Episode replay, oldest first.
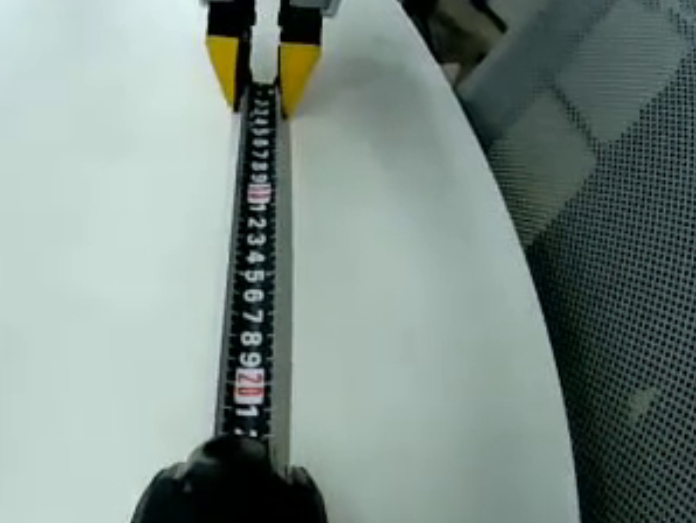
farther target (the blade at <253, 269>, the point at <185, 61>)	the point at <185, 61>
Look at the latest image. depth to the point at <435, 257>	0.245 meters
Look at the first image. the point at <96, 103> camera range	0.299 meters
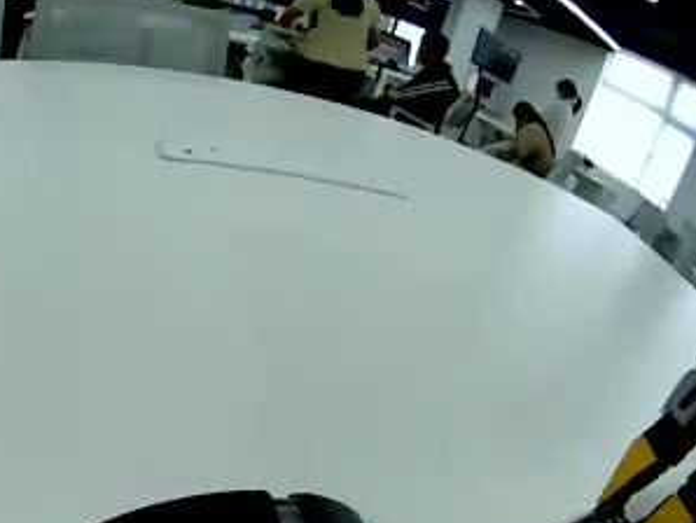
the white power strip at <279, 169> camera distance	0.535 meters
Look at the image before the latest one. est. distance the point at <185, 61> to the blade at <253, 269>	0.214 meters
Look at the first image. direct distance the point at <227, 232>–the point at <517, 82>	0.234 meters
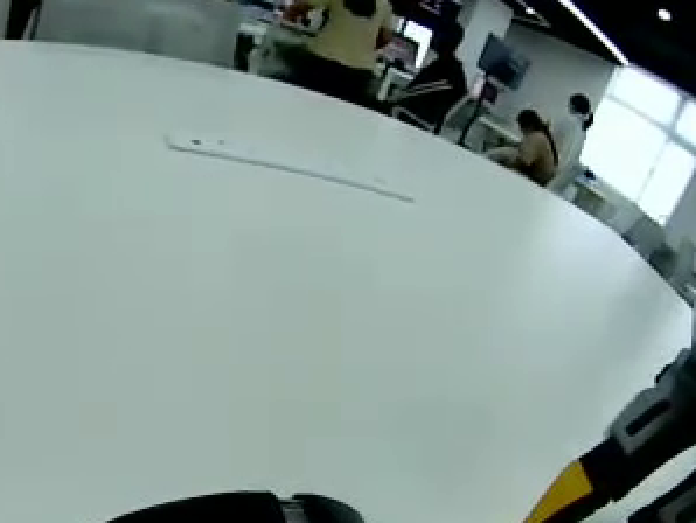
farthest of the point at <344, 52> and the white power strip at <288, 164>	the point at <344, 52>
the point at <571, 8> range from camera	5.015 meters
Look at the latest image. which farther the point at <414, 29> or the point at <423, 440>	the point at <414, 29>
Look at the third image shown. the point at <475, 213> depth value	0.729 meters
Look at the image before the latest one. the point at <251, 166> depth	0.512 meters
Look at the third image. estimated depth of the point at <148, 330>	0.228 meters
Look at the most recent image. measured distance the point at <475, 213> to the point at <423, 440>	0.531 meters
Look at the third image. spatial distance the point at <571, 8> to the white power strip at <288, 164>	6.118 meters
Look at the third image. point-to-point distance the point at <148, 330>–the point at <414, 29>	4.601 meters
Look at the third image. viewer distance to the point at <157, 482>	0.160 meters
